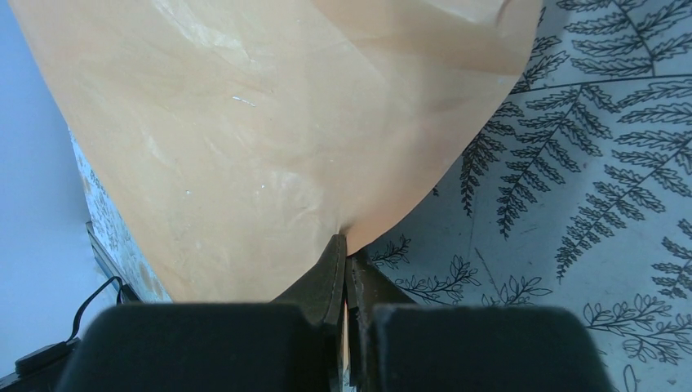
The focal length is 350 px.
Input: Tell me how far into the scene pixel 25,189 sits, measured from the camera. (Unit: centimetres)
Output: About 55.8 cm from the camera.
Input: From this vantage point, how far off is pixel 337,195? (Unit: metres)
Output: Estimated at 0.144 m.
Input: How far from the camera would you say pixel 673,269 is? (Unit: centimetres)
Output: Close to 8.1 cm.
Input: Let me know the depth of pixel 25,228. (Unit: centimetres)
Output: Roughly 57.6 cm from the viewpoint.
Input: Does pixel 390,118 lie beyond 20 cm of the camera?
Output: no
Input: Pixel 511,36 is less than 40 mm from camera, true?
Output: no
